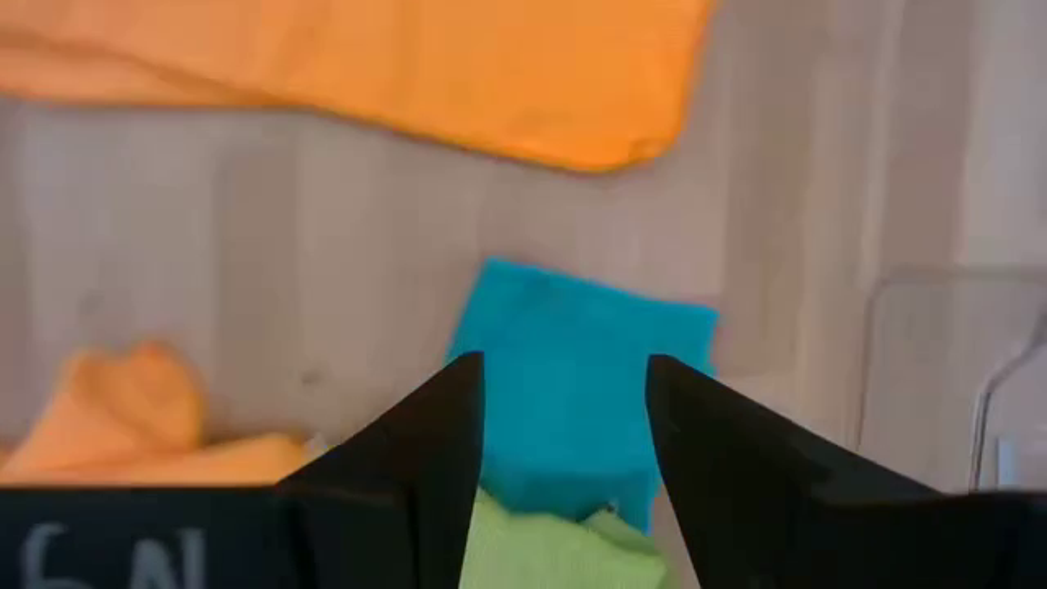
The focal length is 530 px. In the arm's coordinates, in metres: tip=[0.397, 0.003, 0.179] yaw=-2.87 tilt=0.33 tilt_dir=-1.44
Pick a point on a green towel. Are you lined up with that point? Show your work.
Green towel: pixel (532, 550)
Going straight down, the gripper lands at: (526, 317)
Error right in the picture ~ 0.001 m
Error up in the picture ~ -0.107 m
Picture right, in the arm's axes = (cos(yaw), sin(yaw)) = (cos(-2.87), sin(-2.87)) = (-0.963, -0.268)
Picture up, in the arm's axes = (-sin(yaw), cos(yaw)) = (0.268, -0.963)
Move = error right * picture right + error up * picture up = 0.001 * (-0.963, -0.268) + (-0.107) * (0.268, -0.963) = (-0.030, 0.103) m
Goal = tip + move = (0.397, 0.003) + (-0.030, 0.103) = (0.367, 0.106) m
Length of the move = sqrt((-0.030)**2 + 0.103**2) = 0.107 m
Lined up (within 0.02 m)? 0.107 >= 0.02, so no
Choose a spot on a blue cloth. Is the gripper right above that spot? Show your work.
Blue cloth: pixel (565, 334)
Going straight down, the gripper lands at: (526, 317)
Error right in the picture ~ 0.021 m
Error up in the picture ~ -0.010 m
Picture right, in the arm's axes = (cos(yaw), sin(yaw)) = (cos(-2.87), sin(-2.87)) = (-0.963, -0.268)
Picture up, in the arm's axes = (-sin(yaw), cos(yaw)) = (0.268, -0.963)
Move = error right * picture right + error up * picture up = 0.021 * (-0.963, -0.268) + (-0.010) * (0.268, -0.963) = (-0.023, 0.004) m
Goal = tip + move = (0.397, 0.003) + (-0.023, 0.004) = (0.374, 0.007) m
Length of the move = sqrt((-0.023)**2 + 0.004**2) = 0.023 m
Lined up (within 0.02 m)? 0.023 >= 0.02, so no
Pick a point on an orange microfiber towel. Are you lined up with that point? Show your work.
Orange microfiber towel: pixel (540, 80)
Going straight down, the gripper lands at: (526, 317)
Error right in the picture ~ 0.006 m
Error up in the picture ~ 0.127 m
Picture right, in the arm's axes = (cos(yaw), sin(yaw)) = (cos(-2.87), sin(-2.87)) = (-0.963, -0.268)
Picture up, in the arm's axes = (-sin(yaw), cos(yaw)) = (0.268, -0.963)
Move = error right * picture right + error up * picture up = 0.006 * (-0.963, -0.268) + 0.127 * (0.268, -0.963) = (0.028, -0.124) m
Goal = tip + move = (0.397, 0.003) + (0.028, -0.124) = (0.425, -0.121) m
Length of the move = sqrt(0.028**2 + (-0.124)**2) = 0.127 m
Lined up (within 0.02 m)? 0.127 >= 0.02, so no
